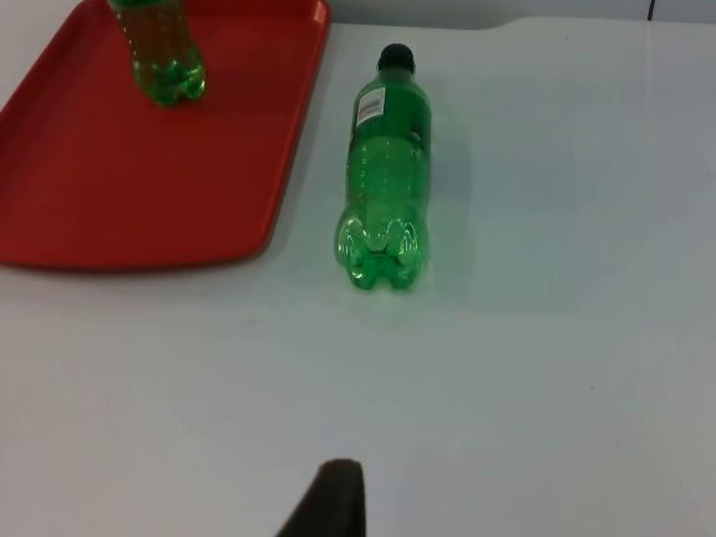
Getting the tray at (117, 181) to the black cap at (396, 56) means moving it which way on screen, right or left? right
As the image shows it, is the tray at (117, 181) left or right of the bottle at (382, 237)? left
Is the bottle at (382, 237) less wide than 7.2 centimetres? yes
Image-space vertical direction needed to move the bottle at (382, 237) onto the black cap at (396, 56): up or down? up
